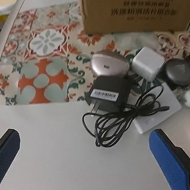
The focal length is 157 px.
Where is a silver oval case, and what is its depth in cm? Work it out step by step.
Position in the image: (109, 63)
Edge pixels: (91, 63), (128, 63)
Size in pixels = 128 - 91 = 37 px
Physical size ≈ 5.9 cm
Distance from the camera = focal length · physical size / size in pixels = 157 · 5.9 / 37 = 25.0 cm
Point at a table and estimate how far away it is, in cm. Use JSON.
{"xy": [75, 187], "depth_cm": 17.7}
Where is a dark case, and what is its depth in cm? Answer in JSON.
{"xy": [178, 70], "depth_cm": 21.6}
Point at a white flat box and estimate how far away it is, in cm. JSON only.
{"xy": [158, 115], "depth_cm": 19.8}
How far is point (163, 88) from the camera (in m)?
0.211
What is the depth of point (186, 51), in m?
0.268
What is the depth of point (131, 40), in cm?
29.2
